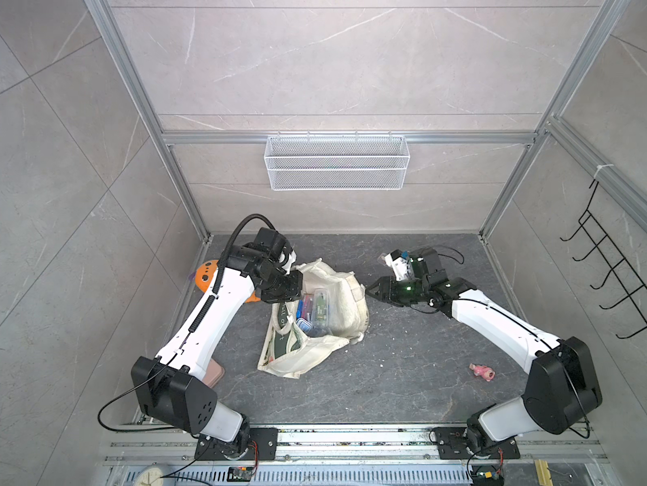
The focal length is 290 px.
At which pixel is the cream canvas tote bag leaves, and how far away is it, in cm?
(289, 351), 72.2 cm
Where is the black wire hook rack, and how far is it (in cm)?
(601, 246), 74.9 cm
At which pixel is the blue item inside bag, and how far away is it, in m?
(305, 313), 0.924 m
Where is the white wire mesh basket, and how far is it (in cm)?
(355, 167), 95.5 cm
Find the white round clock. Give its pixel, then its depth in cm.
(149, 476), 67.6 cm
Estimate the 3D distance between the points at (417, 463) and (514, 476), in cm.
23.0
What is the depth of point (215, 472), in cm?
71.8
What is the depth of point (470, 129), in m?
0.932
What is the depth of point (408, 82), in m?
0.826
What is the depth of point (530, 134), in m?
0.942
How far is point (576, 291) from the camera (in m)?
0.834
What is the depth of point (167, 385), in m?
0.461
